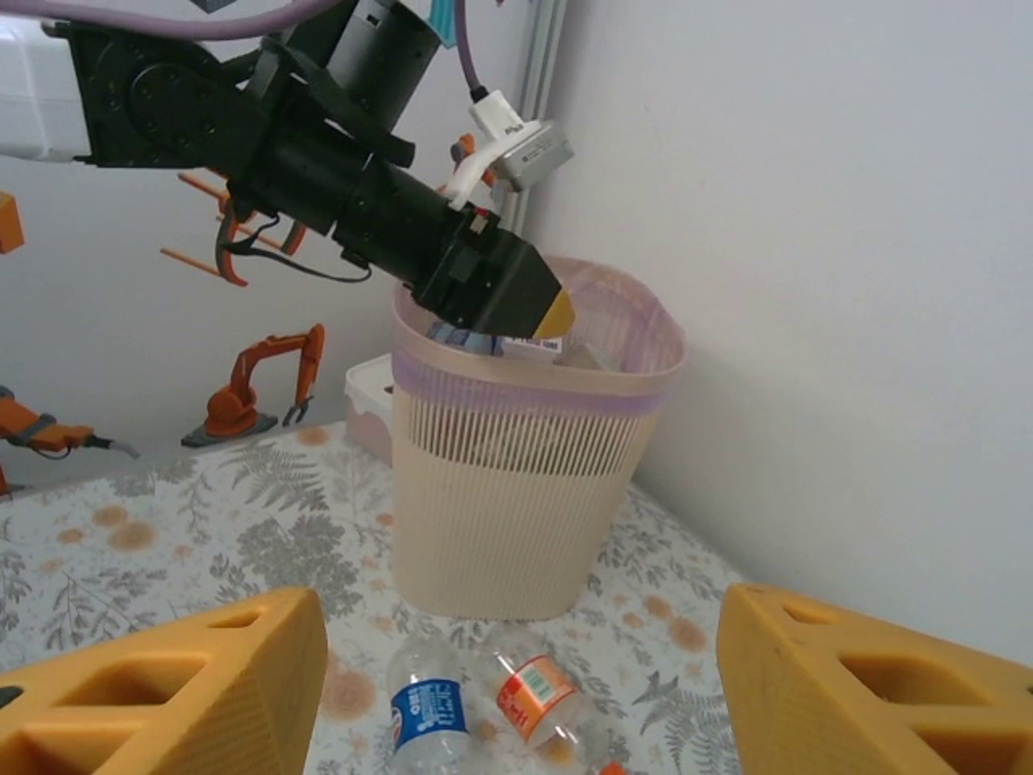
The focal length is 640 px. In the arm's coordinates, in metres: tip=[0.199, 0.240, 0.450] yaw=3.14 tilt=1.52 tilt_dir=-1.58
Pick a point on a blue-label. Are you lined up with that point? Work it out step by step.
Blue-label: pixel (428, 706)
Where the gripper would land if lowered vertically: below the image
Error right in the image ≈ 0.002 m
Error up in the image ≈ 0.233 m
Image right, in the arm's axes = (cos(yaw), sin(yaw)) = (cos(3.14), sin(3.14)) = (-1.000, 0.002)
Image up, in the arm's axes = (-sin(yaw), cos(yaw)) = (-0.002, -1.000)
Move = error right * image right + error up * image up = 0.002 * (-1.000, 0.002) + 0.233 * (-0.002, -1.000) = (-0.002, -0.233) m
New position = tip + move = (0.199, 0.240) + (-0.002, -0.233) = (0.197, 0.007) m
Distance to move = sqrt((-0.002)^2 + (-0.233)^2) = 0.233 m
Lined up (within 0.02 m)? 0.233 >= 0.02, so no
